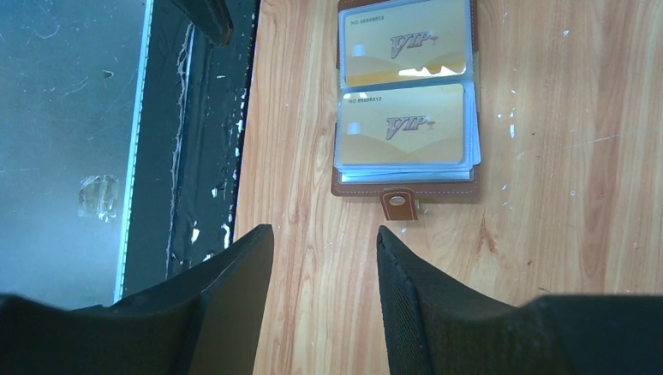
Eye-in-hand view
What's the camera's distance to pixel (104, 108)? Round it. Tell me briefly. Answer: 15in or so.
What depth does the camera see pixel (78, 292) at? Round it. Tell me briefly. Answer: About 15in.
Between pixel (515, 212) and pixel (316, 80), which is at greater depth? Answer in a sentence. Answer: The more distant is pixel (316, 80).
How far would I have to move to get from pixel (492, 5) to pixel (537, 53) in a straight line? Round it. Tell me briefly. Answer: About 2in apart.
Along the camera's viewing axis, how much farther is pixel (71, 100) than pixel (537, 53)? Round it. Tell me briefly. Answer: 6in, approximately.
